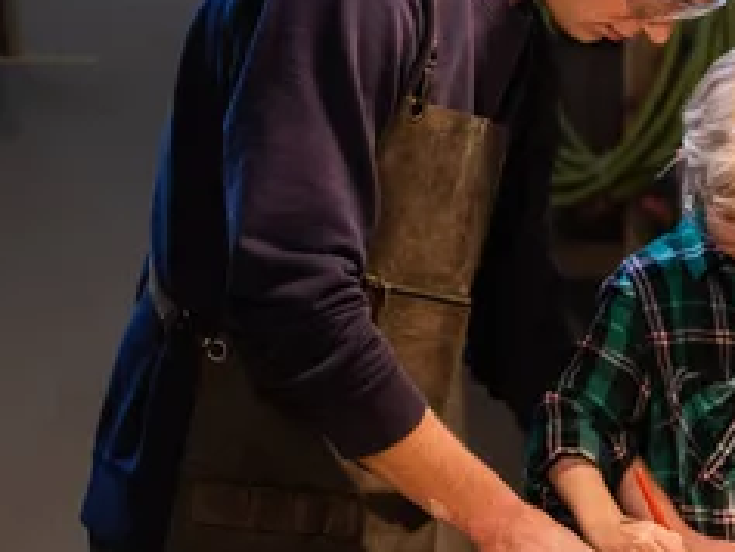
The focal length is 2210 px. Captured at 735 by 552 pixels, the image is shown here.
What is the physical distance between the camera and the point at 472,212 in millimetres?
2608

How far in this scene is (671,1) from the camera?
2.48 metres

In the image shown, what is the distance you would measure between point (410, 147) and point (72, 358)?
2.40 meters

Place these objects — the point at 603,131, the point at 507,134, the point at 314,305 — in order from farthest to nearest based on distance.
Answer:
the point at 603,131 > the point at 507,134 > the point at 314,305

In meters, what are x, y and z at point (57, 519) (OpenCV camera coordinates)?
(-0.65, 0.51, 4.77)

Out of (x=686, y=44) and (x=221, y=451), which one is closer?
(x=221, y=451)

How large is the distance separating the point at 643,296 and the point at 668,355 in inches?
3.4

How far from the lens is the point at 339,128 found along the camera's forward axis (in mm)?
2294

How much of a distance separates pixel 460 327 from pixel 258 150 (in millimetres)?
465

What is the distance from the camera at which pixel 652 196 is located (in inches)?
204

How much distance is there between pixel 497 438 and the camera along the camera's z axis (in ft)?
17.9

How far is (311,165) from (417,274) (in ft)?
1.12

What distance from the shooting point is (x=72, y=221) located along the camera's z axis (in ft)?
15.6

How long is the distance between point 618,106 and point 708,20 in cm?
55

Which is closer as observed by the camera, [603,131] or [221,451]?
[221,451]

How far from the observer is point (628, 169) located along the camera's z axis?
5.05 meters

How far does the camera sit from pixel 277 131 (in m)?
2.26

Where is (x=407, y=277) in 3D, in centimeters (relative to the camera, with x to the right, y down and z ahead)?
(5, 0, 255)

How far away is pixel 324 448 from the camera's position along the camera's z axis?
2.49m

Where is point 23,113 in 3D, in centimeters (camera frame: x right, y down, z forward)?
(-71, -34, 465)

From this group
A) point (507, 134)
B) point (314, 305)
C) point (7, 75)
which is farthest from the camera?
point (7, 75)

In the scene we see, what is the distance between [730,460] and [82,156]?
222 centimetres

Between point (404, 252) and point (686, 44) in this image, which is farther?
point (686, 44)
